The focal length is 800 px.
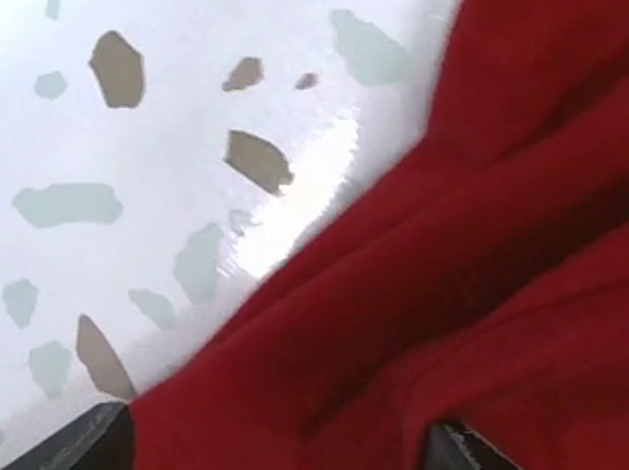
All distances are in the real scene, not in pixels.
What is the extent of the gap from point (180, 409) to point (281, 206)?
58mm

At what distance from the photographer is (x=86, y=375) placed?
225 millimetres

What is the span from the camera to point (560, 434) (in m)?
0.182

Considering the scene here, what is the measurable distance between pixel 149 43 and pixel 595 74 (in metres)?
0.105

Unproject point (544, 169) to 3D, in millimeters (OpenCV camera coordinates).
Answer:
(49, -14, 169)

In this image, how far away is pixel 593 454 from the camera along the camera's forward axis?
0.183m

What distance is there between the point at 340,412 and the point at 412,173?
0.202 ft

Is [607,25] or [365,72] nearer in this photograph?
[607,25]

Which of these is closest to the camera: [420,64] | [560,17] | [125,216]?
[560,17]

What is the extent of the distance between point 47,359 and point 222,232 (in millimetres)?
68

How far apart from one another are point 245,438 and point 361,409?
32 millimetres

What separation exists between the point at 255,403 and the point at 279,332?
0.021 meters

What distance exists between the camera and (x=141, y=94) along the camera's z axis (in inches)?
8.00

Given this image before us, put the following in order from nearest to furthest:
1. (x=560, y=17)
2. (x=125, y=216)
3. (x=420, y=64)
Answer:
(x=560, y=17) < (x=420, y=64) < (x=125, y=216)

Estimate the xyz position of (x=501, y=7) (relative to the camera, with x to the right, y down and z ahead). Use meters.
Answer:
(0.038, -0.046, 0.164)

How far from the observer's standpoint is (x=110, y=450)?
129 mm

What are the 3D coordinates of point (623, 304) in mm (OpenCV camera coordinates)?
(66, 15, 168)

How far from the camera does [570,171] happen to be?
0.553 feet

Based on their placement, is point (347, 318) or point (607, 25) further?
point (347, 318)

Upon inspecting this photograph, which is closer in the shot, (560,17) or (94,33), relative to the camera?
(560,17)

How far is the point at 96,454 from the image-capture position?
0.394 feet

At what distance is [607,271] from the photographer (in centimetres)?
17.0

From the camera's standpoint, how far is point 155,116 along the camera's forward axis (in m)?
0.204
